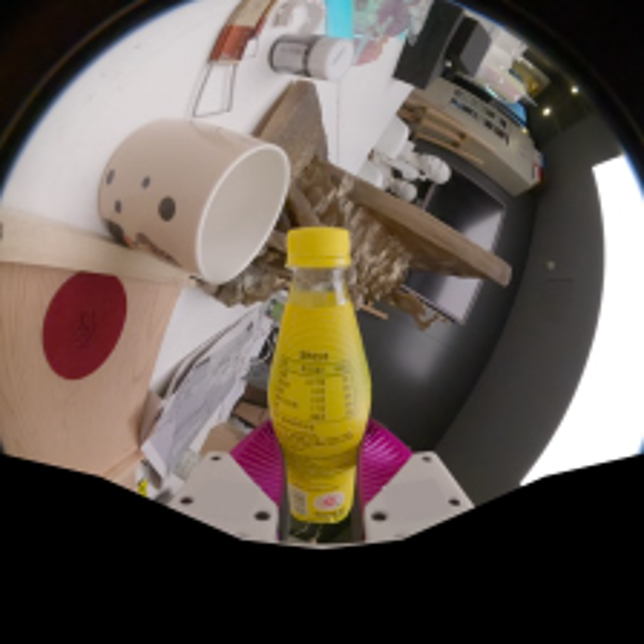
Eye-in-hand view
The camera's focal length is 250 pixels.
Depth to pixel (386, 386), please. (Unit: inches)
94.9in
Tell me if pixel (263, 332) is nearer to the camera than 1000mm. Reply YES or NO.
YES
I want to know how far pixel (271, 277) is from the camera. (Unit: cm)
29.2cm
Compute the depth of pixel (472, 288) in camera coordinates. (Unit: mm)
2180mm
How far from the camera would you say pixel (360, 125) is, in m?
0.502m
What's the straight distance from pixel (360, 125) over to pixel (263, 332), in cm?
64.9cm
